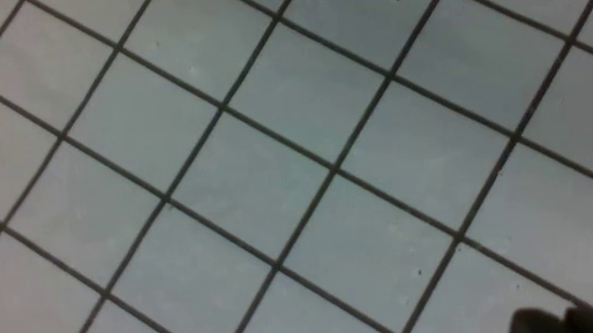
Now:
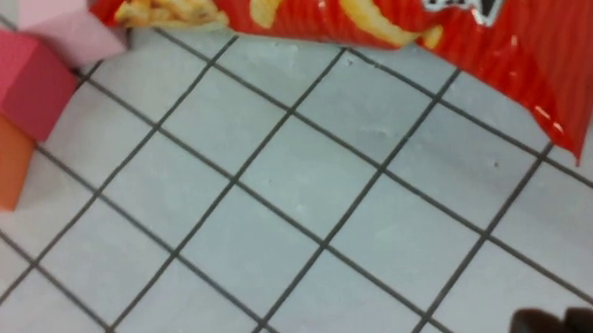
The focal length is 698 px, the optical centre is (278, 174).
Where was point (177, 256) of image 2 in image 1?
[64, 138]
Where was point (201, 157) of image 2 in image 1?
[78, 26]
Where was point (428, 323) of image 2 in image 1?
[337, 174]
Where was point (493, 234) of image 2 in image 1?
[398, 74]
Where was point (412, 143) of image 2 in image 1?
out of view
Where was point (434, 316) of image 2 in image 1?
[342, 166]
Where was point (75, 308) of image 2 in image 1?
out of view
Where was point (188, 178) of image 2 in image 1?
[67, 51]
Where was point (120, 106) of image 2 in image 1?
out of view
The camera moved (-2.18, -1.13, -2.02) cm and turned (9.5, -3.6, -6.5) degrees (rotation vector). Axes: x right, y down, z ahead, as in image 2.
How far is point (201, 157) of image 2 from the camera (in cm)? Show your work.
Match in image 1: (78, 26)
Lens distortion: small
With the camera's turn undone = (78, 26) rotated by (-9.5, 3.6, 6.5) degrees = (140, 127)
Parallax in x = 140 - 201 = -61 px
Pixels from centre = 140 - 278 = -138 px
Depth = (focal length * move right - pixels from centre * move ahead) / parallax = (698 * (-2.18) - (-138) * (-2.02)) / (-61) = (-1521.64 - 278.76) / (-61) = -1800.4 / (-61) = 29.5 cm
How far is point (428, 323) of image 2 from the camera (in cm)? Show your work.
Match in image 1: (337, 174)
Lens distortion: small
With the camera's turn undone = (337, 174) rotated by (-9.5, 3.6, 6.5) degrees = (376, 300)
Parallax in x = 376 - 428 = -52 px
Pixels from centre = 376 - 278 = 98 px
Depth = (focal length * move right - pixels from centre * move ahead) / parallax = (698 * (-2.18) - 98 * (-2.02)) / (-52) = (-1521.64 - (-197.96)) / (-52) = -1323.68 / (-52) = 25.5 cm
